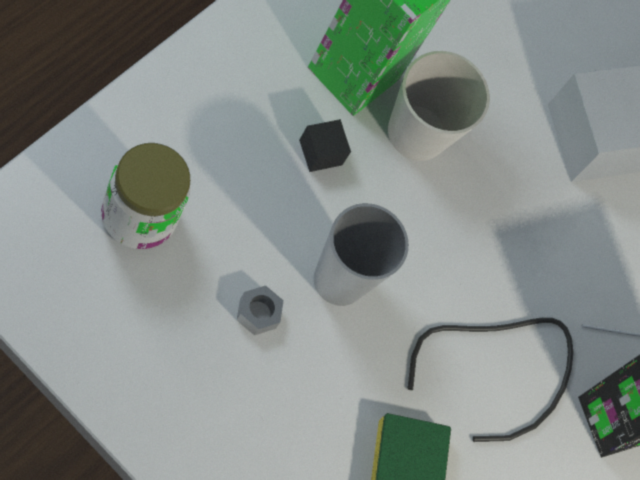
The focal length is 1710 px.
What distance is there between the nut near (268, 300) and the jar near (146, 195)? 17 cm.
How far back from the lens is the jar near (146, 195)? 152 cm.
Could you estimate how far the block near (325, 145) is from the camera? 165 cm.
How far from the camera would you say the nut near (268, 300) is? 161 cm.
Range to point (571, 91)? 171 cm.
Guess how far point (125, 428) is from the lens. 155 cm.
